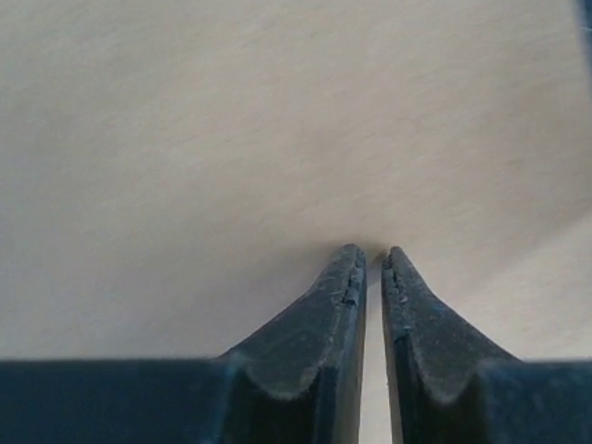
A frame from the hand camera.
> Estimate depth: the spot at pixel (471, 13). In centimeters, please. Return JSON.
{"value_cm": 12.8}
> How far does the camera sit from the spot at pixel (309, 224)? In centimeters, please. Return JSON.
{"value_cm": 15.0}
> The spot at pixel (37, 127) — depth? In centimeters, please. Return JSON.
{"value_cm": 14.0}
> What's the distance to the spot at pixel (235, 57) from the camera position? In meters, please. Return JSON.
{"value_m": 0.134}
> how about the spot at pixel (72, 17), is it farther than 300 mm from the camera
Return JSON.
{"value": false}
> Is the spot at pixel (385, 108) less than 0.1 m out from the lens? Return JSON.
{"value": false}
